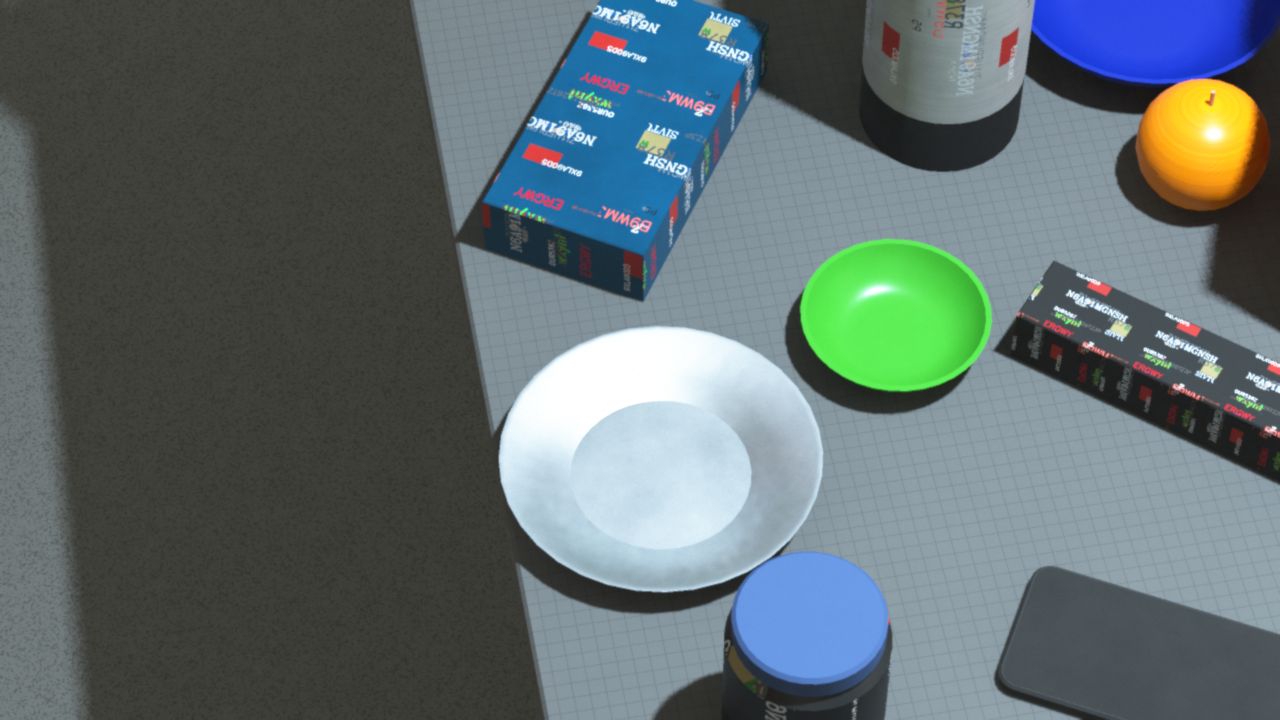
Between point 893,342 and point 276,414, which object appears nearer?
point 893,342

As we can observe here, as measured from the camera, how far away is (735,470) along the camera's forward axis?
170.1 cm

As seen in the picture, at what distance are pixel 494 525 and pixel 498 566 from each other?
37 millimetres

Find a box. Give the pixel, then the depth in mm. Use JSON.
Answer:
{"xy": [626, 141], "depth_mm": 1783}

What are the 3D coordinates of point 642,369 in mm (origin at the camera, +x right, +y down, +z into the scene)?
(1, 5, 1730)

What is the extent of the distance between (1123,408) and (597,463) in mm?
272

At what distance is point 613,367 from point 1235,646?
345mm

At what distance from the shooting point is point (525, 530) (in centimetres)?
166.0

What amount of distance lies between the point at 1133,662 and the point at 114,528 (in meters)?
1.115

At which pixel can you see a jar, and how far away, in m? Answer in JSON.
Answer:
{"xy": [807, 643], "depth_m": 1.517}

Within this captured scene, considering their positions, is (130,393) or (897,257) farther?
(130,393)

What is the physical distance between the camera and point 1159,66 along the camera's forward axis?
186.2 cm

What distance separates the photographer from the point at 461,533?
253.9cm

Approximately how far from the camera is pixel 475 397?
261.4cm

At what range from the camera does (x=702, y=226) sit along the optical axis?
180.1 cm

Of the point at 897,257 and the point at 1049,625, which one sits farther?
the point at 897,257

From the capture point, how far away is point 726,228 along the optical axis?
1.800 meters

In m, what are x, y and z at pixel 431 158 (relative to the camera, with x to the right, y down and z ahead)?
(-0.171, -0.165, 2.759)

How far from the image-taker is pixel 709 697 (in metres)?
1.626
